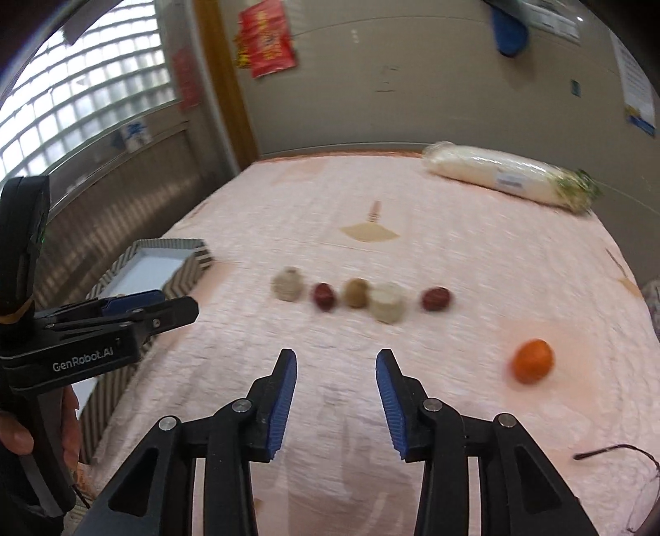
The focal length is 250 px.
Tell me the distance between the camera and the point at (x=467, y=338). 7.2 in or so.
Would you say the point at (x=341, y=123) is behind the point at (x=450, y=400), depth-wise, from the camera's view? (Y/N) Y
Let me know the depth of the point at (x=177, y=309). Looks like 5.5 in.
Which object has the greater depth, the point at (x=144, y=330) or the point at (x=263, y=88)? The point at (x=263, y=88) is the more distant one.
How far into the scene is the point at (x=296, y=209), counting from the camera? The camera is 15.0 in from the point at (x=296, y=209).
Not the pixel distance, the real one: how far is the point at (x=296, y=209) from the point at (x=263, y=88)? They're about 23.2 in apart.
